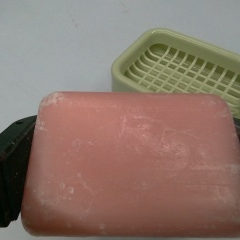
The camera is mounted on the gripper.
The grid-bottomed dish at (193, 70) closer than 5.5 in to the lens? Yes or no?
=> no
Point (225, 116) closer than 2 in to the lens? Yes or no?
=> no
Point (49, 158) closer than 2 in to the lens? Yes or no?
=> no
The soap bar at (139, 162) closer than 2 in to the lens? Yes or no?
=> no
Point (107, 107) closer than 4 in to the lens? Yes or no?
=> yes
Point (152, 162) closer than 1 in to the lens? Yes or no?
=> no
